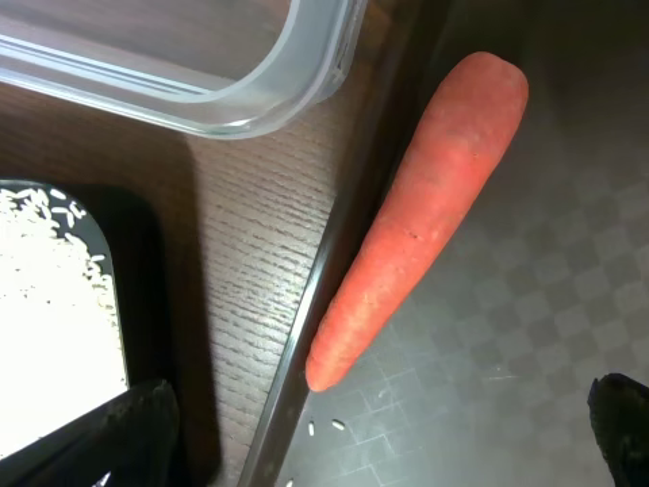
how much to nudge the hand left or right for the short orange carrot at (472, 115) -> Right: 2.8 centimetres.
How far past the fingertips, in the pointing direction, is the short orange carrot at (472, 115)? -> 6.8 centimetres.
